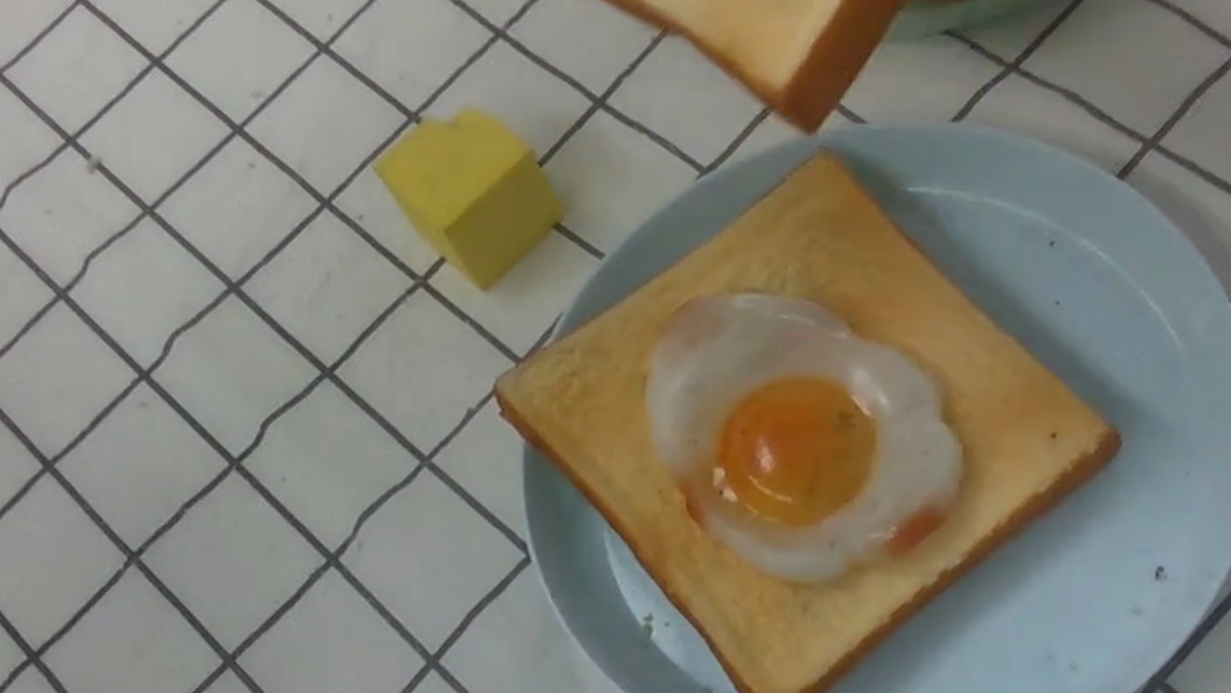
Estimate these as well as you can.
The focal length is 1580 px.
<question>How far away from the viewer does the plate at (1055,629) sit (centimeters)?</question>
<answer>39.9</answer>
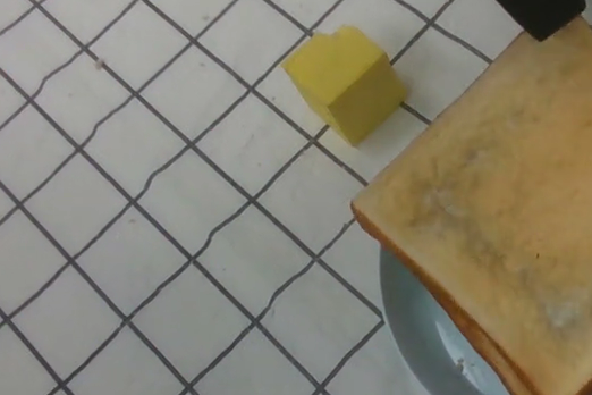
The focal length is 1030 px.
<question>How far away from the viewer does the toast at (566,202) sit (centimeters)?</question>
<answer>38.7</answer>
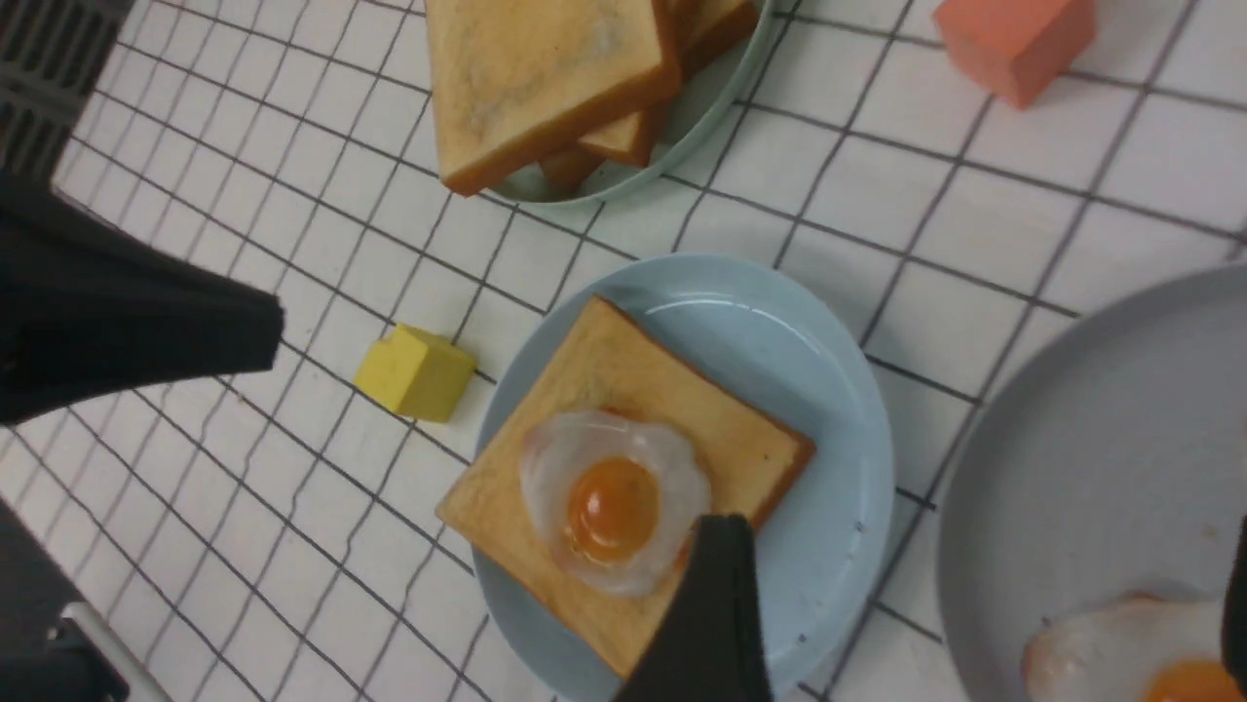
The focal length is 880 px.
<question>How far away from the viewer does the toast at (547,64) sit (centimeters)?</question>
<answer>36.8</answer>
